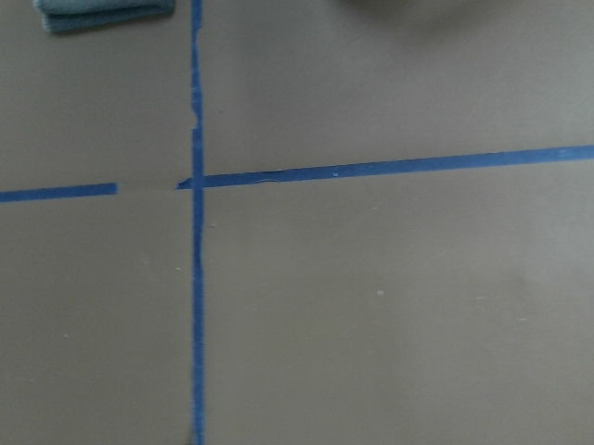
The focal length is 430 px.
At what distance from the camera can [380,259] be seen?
327 millimetres

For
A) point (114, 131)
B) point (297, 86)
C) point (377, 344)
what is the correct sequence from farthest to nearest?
point (114, 131) > point (297, 86) > point (377, 344)

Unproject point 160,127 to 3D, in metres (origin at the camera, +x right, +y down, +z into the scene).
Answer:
(-0.117, -0.079, 0.363)

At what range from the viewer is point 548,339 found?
1.000ft

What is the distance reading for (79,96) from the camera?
1.239 feet

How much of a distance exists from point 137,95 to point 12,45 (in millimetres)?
138

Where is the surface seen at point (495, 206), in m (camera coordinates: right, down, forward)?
(0.145, -0.011, 0.317)

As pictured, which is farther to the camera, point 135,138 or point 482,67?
point 135,138

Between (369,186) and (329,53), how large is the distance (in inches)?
4.46

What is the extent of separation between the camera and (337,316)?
0.33 meters

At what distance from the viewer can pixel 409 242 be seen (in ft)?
1.06

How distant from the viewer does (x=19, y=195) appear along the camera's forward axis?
1.249 ft

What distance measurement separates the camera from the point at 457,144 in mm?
325

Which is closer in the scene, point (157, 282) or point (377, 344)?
point (377, 344)

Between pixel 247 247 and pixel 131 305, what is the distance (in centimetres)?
11.0

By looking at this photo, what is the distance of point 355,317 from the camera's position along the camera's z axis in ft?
1.07

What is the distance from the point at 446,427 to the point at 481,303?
9.3 centimetres

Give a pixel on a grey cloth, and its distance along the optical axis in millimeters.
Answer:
[103,14], 376 millimeters
